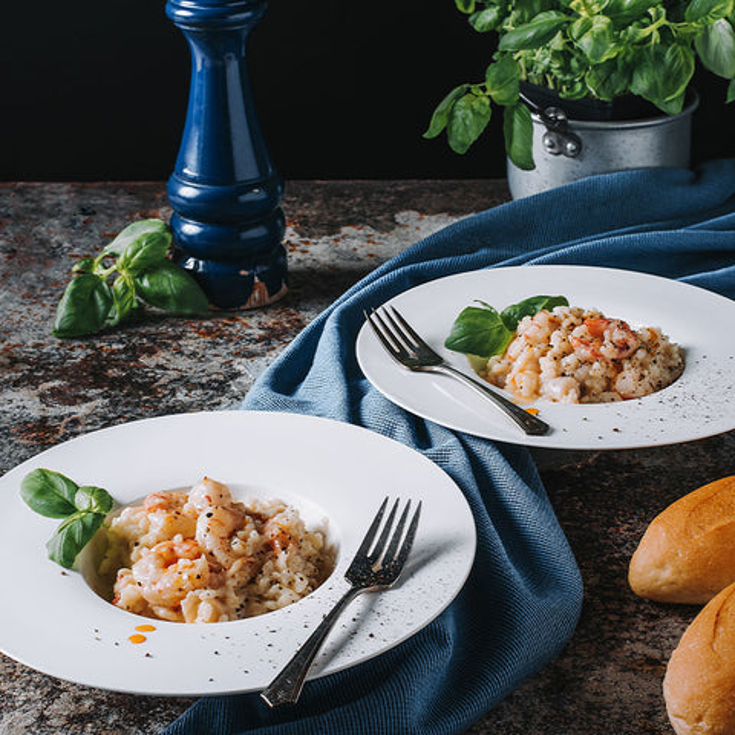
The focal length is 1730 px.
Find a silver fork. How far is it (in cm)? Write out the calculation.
Pixel: (360, 581)
Opposite edges: (271, 706), (418, 503)
Span in pixels = √((418 − 271)² + (706 − 503)²) = 251 px
Physical span ≈ 13.7 cm
Distance from the camera = focal length × physical span / span in pixels = 1730 × 13.7 / 251 = 94.4 cm
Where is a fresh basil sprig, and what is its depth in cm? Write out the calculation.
Pixel: (127, 282)
Opposite edges: (57, 313), (175, 264)
Span in pixels = √((175 − 57)² + (313 − 264)²) = 128 px
Physical span ≈ 9.9 cm
Distance from the camera = focal length × physical span / span in pixels = 1730 × 9.9 / 128 = 133.8 cm
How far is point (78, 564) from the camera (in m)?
0.97
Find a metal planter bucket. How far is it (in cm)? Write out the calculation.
Pixel: (601, 147)
Opposite edges: (509, 164), (689, 132)
Span in pixels = √((689 − 509)² + (164 − 132)²) = 183 px
Physical span ≈ 15.7 cm
Distance from the camera = focal length × physical span / span in pixels = 1730 × 15.7 / 183 = 148.4 cm
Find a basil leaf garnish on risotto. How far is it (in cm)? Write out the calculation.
Pixel: (493, 325)
Opposite edges: (444, 345), (562, 296)
Span in pixels = √((562 − 444)² + (345 − 296)²) = 128 px
Physical span ≈ 8.9 cm
Distance from the camera = focal length × physical span / span in pixels = 1730 × 8.9 / 128 = 120.3 cm
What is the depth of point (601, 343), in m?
1.18
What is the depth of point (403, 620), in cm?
90.6
